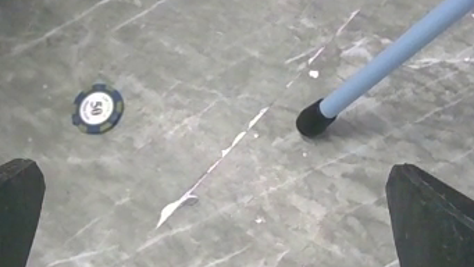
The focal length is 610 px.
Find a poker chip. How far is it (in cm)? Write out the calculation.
Position in the image: (97, 114)
Edges: (74, 108), (123, 108)
Size in the image = 123 - 74 = 49 px
Physical size ≈ 3.8 cm
Depth = focal length × physical size / size in the image = 610 × 3.8 / 49 = 47.3 cm
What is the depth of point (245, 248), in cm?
39.2
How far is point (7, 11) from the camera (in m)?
0.513
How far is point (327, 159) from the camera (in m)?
0.406
